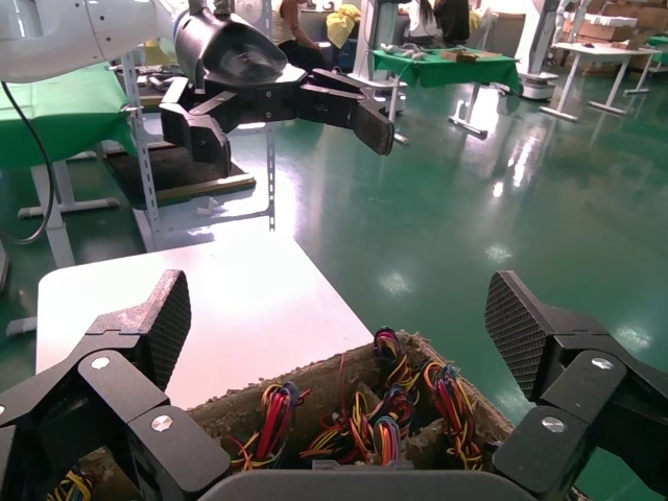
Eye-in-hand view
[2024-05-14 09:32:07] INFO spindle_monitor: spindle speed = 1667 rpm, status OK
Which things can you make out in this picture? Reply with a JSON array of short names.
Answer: ["robot arm", "gripper fingers", "cardboard box", "bundles of colored wires", "white tabletop", "tables with green covers", "metal shelf frame", "green floor", "people", "cardboard boxes in the background"]
From the bundles at [384, 412], how far is the surface at [470, 111]?
Answer: 4.58 m
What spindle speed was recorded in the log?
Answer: 1667 rpm
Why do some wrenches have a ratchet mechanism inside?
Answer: A ratchet lets you keep turning a fastener by swinging the handle back and forth without taking the wrench off.
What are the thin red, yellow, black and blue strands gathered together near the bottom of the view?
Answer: They are bundles of colored electrical wires.
For the surface at [156, 264] and the bundles at [384, 412], whose distance to the camera is larger?
Answer: the surface at [156, 264]
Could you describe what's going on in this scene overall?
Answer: A gripper is held above an open, divided cardboard box containing bundles of colorful wires, beside a white tabletop. Another gripper on a white robot arm reaches in from the upper left. Behind them is a large room with a shiny green floor, several tables and a few people.
